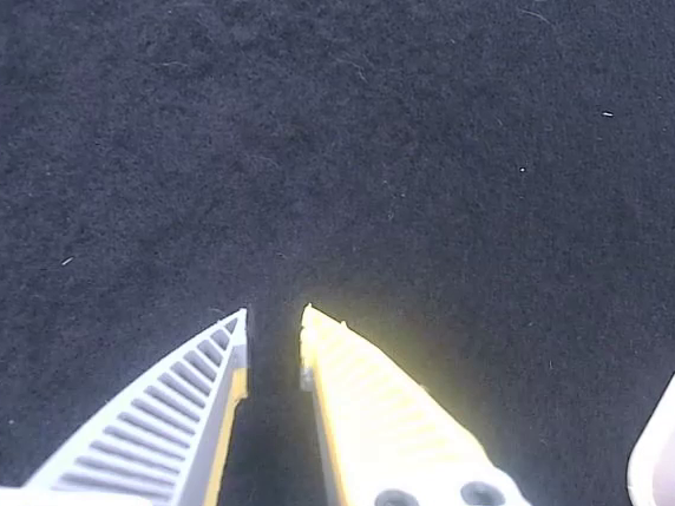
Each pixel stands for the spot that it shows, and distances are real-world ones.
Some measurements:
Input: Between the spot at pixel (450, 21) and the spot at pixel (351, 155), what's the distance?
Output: Around 7 centimetres.
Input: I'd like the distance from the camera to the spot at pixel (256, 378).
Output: Depth: 16 centimetres.
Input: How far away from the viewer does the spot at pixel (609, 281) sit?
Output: Looks like 22 centimetres.
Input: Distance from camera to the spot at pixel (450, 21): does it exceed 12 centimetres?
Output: yes
